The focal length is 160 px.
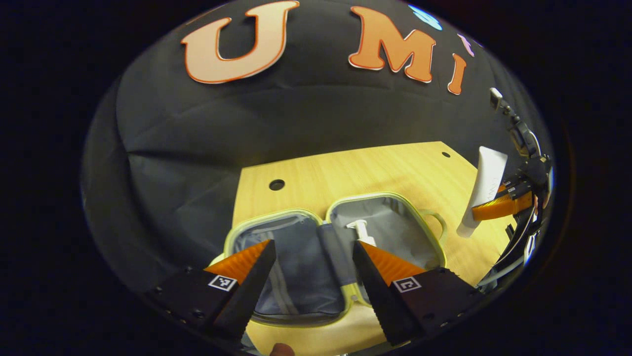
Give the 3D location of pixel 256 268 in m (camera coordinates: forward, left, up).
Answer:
(0.089, 0.041, -0.070)

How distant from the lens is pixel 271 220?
37.5 cm

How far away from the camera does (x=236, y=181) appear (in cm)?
66.2

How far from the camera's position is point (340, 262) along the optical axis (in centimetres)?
26.6

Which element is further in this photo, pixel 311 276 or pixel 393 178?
pixel 393 178

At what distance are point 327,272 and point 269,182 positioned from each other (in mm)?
422

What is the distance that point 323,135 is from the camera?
1.835 feet

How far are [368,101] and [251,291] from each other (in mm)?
589

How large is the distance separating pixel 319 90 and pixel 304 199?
1.291ft

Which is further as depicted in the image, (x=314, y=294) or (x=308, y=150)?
(x=308, y=150)

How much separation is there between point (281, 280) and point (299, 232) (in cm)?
14.2

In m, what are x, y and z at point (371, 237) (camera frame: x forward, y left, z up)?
(0.335, -0.134, -0.151)

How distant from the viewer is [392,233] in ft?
1.195

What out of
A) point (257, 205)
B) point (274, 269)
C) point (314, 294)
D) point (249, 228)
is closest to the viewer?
point (314, 294)

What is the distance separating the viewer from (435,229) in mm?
355

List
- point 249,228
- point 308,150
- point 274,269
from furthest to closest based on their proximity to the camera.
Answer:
point 308,150, point 249,228, point 274,269

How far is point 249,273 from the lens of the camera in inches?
3.20

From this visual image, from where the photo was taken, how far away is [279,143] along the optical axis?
554 mm

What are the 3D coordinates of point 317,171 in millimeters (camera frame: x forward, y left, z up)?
(628, -11, 43)

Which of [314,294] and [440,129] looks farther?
[440,129]

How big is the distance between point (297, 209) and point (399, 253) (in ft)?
0.950

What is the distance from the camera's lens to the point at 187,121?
347 mm

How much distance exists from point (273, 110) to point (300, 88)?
0.371ft
